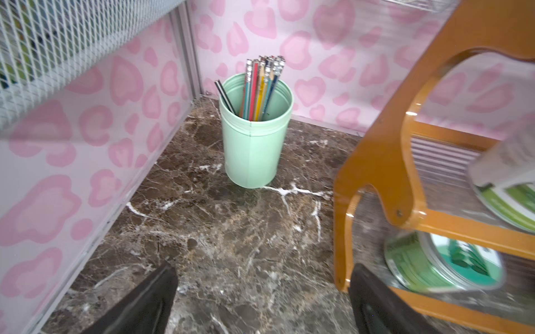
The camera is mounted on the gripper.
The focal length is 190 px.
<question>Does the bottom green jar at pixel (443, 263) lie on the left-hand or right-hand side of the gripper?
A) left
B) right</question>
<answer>B)</answer>
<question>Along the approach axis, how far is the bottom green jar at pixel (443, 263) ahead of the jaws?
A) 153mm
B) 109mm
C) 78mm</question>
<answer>C)</answer>
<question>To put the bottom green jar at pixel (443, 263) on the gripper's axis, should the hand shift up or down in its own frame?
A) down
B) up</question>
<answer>A)</answer>
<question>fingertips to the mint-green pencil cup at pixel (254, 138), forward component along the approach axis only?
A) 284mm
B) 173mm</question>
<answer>B)</answer>
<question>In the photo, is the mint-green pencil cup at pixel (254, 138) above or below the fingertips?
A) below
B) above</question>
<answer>B)</answer>
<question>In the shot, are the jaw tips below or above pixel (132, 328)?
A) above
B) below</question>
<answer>A)</answer>
